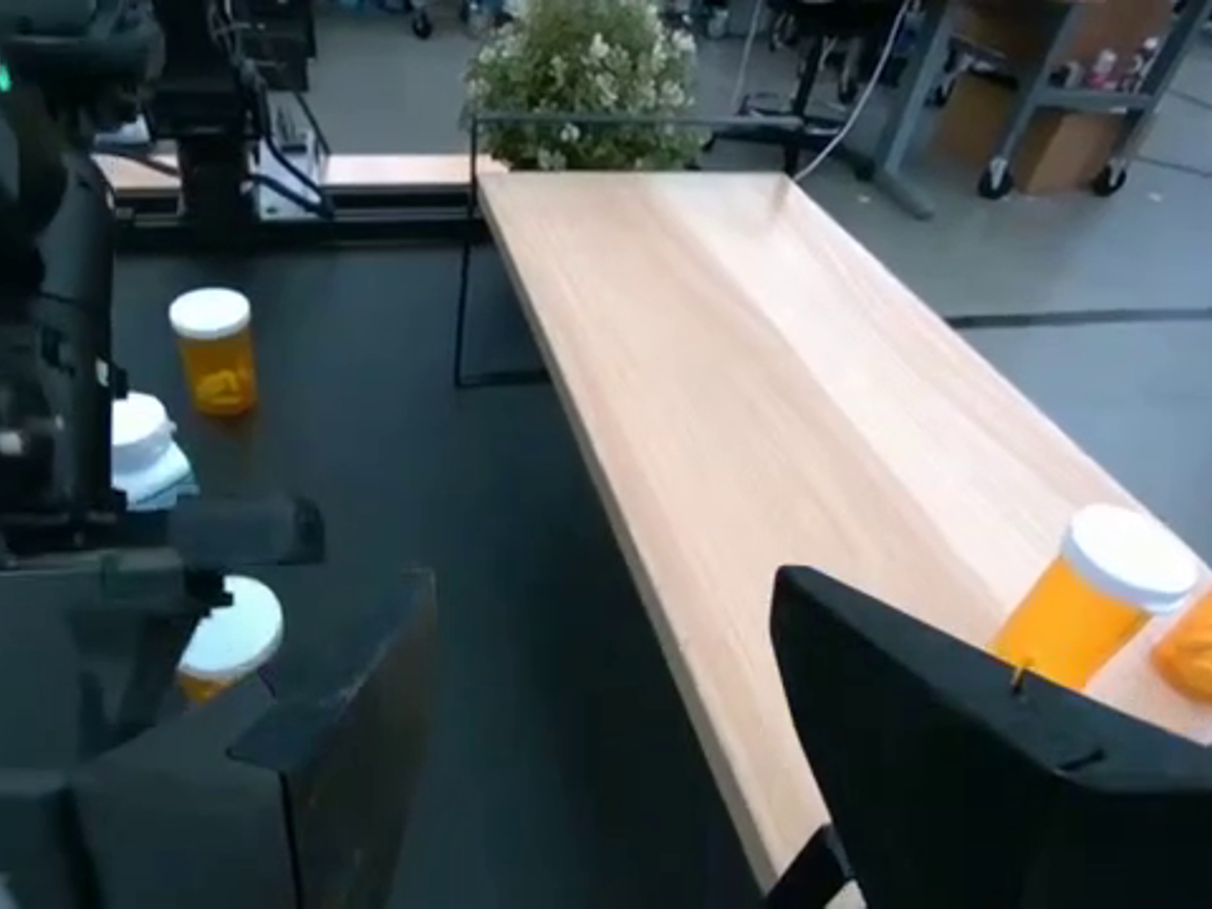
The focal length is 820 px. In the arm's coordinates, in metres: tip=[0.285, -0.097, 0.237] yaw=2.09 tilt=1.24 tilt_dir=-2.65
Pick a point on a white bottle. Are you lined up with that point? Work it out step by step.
White bottle: at (152, 475)
Where the gripper would land, going straight down: below the picture
Gap right in the picture ≈ -0.170 m
Gap up in the picture ≈ 0.213 m
Picture right, in the arm's axes = (cos(yaw), sin(yaw)) = (cos(2.09), sin(2.09)) = (-0.496, 0.868)
Picture up, in the arm's axes = (-sin(yaw), cos(yaw)) = (-0.868, -0.496)
Move = gap right × picture right + gap up × picture up = -0.170 × (-0.496, 0.868) + 0.213 × (-0.868, -0.496) = (-0.101, -0.253) m
New position = tip + move = (0.285, -0.097) + (-0.101, -0.253) = (0.184, -0.350) m
Length of the move = √((-0.101)² + (-0.253)²) = 0.272 m
Lined up (within 0.02 m)? 0.272 ≥ 0.02, so no
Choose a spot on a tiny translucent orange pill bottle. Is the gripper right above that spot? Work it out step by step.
Tiny translucent orange pill bottle: at (1117, 579)
Where the gripper would land, going straight down: below the picture
Gap right in the picture ≈ 0.124 m
Gap up in the picture ≈ 0.050 m
Picture right, in the arm's axes = (cos(yaw), sin(yaw)) = (cos(2.09), sin(2.09)) = (-0.496, 0.868)
Picture up, in the arm's axes = (-sin(yaw), cos(yaw)) = (-0.868, -0.496)
Move = gap right × picture right + gap up × picture up = 0.124 × (-0.496, 0.868) + 0.050 × (-0.868, -0.496) = (-0.105, 0.083) m
New position = tip + move = (0.285, -0.097) + (-0.105, 0.083) = (0.180, -0.014) m
Length of the move = √((-0.105)² + 0.083²) = 0.134 m
Lined up (within 0.02 m)? 0.134 ≥ 0.02, so no
